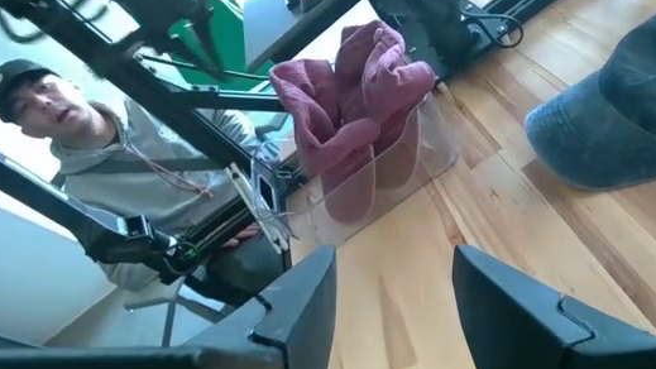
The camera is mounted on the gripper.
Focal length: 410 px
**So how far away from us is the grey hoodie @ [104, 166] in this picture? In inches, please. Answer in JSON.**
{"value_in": 50}

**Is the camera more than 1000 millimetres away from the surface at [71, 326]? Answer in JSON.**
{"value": true}

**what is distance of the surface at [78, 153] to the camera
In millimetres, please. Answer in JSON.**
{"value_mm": 1243}

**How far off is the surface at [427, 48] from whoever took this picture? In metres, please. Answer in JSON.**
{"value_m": 0.60}

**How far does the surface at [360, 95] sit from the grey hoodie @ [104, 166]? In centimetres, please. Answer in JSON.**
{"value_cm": 107}

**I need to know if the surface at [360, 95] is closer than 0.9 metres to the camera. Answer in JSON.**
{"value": true}

